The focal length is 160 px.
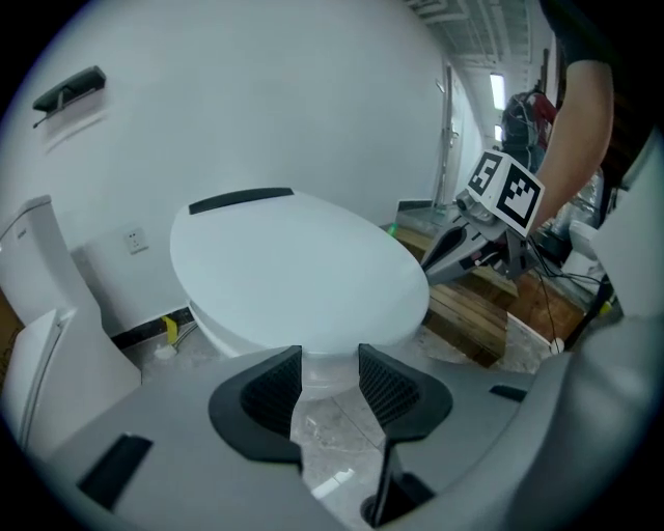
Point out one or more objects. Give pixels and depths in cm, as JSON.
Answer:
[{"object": "dark hinge strip", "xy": [240, 200], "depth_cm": 35.0}]

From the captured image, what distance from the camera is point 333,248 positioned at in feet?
0.603

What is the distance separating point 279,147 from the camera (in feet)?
1.786

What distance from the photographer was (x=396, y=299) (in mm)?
136

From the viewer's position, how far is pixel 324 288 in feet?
0.456

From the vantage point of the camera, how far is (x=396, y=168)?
1.038 meters

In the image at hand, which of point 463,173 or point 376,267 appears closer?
point 376,267

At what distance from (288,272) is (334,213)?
0.189 metres

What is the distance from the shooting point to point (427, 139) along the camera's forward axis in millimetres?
1136

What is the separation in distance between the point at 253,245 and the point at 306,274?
77 mm

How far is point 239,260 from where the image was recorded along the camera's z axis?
0.151m

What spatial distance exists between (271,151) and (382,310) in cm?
70.5

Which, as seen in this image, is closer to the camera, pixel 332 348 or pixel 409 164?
pixel 332 348

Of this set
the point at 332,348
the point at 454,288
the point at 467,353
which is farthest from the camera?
the point at 454,288

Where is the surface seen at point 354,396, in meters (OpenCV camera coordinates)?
(0.075, 0.420, 0.414)

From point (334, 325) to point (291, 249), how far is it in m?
0.098

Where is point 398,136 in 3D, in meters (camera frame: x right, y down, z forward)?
(0.500, -0.953, 0.905)

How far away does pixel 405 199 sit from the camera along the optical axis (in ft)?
4.203
